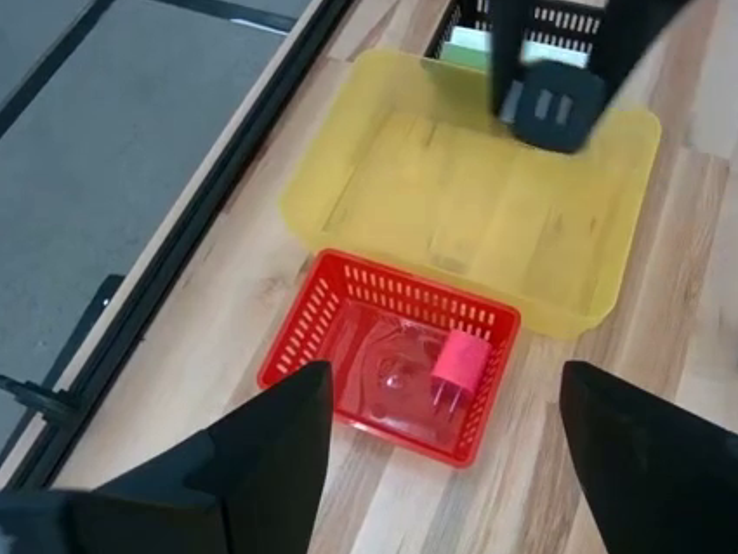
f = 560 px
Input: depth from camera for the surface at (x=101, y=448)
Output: I'd estimate 430 mm.
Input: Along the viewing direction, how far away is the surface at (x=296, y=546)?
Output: It's about 84 mm away.
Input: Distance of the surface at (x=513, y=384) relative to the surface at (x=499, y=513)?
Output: That's roughly 92 mm.
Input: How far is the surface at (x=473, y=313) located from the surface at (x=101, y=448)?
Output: It's about 296 mm.
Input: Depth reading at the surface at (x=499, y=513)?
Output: 377 mm, roughly.
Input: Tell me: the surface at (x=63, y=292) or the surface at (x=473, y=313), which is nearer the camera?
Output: Going with the surface at (x=473, y=313).
